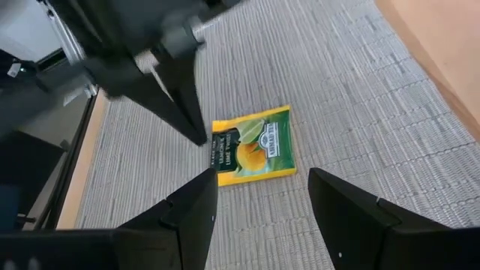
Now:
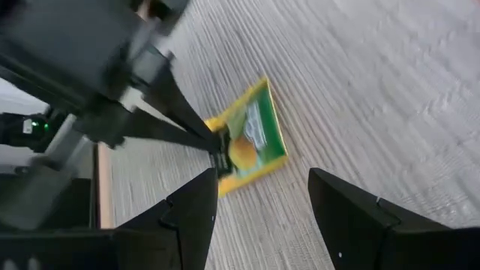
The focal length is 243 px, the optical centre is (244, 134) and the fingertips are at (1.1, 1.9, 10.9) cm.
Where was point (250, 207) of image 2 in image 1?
[247, 202]
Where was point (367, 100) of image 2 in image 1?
[360, 147]
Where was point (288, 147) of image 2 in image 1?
[298, 163]
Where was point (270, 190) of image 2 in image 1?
[273, 192]
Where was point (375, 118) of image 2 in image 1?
[363, 162]
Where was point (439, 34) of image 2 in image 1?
[419, 117]
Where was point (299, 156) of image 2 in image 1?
[305, 171]
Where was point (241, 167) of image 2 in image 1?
[246, 168]
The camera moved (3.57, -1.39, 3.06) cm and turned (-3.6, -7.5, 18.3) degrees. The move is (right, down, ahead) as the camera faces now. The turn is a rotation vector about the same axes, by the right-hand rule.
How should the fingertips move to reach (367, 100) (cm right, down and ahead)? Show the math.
Match in image 1: (360, 147)
Lens distortion: small
Without the rotation = (360, 147) rotated by (3.6, 7.5, -18.3) degrees = (397, 87)
Parallax in x = 397 - 367 = 30 px
Pixels from centre = 397 - 244 = 153 px
Depth = (focal length * move right - pixels from centre * move ahead) / parallax = (243 * 3.57 - 153 * 3.06) / 30 = (867.51 - 468.18) / 30 = 399.33 / 30 = 13.3 cm
Right of the camera = (x - centre x) * depth / focal length = (367 - 244) * 13.3 / 243 = 6.7 cm
Down from the camera = (y - centre y) * depth / focal length = (100 - 134) * 13.3 / 243 = -1.9 cm
Offset = (right, down, depth) - fingertips = (6.7, -1.9, 13.3) - (1.1, 1.9, 10.9) = (5.6, -3.8, 2.4) cm
Between the fingers? no
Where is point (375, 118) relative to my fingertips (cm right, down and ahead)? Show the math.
Match in image 1: (363, 162)
Lens distortion: small
Without the rotation = (363, 162) rotated by (3.6, 7.5, -18.3) degrees = (405, 101)
Parallax in x = 405 - 375 = 30 px
Pixels from centre = 405 - 244 = 161 px
Depth = (focal length * move right - pixels from centre * move ahead) / parallax = (243 * 3.57 - 161 * 3.06) / 30 = (867.51 - 492.66) / 30 = 374.85 / 30 = 12.5 cm
Right of the camera = (x - centre x) * depth / focal length = (375 - 244) * 12.5 / 243 = 6.7 cm
Down from the camera = (y - centre y) * depth / focal length = (118 - 134) * 12.5 / 243 = -0.8 cm
Offset = (right, down, depth) - fingertips = (6.7, -0.8, 12.5) - (1.1, 1.9, 10.9) = (5.6, -2.7, 1.6) cm
Between the fingers? no
